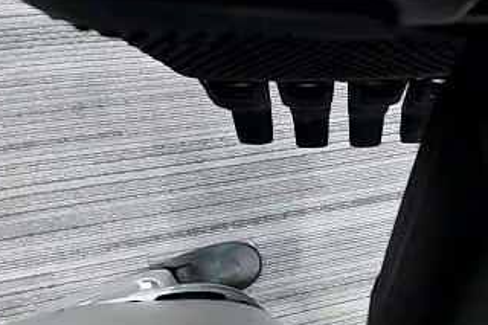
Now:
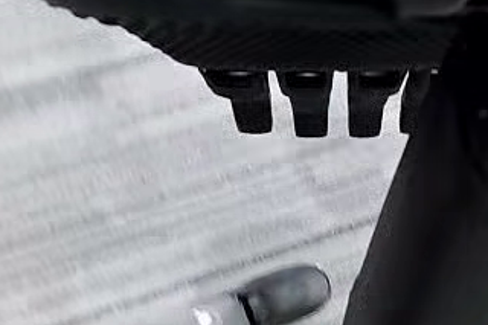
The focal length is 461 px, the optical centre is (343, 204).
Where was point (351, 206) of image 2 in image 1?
hidden
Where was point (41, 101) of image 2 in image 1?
hidden
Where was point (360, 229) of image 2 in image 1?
hidden
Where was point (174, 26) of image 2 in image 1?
on the gripper
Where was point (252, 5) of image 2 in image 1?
on the gripper
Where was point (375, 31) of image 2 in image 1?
on the gripper
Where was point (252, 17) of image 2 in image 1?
on the gripper
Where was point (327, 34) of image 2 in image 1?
on the gripper
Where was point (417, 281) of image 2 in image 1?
on the gripper
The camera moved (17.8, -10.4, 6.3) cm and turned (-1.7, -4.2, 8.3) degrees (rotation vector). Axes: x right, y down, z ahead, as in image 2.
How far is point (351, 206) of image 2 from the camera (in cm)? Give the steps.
In image 1: hidden, so can't triangulate
Depth ≈ 60.6 cm
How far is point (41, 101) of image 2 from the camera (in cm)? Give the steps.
In image 1: hidden, so can't triangulate
Depth ≈ 57.1 cm
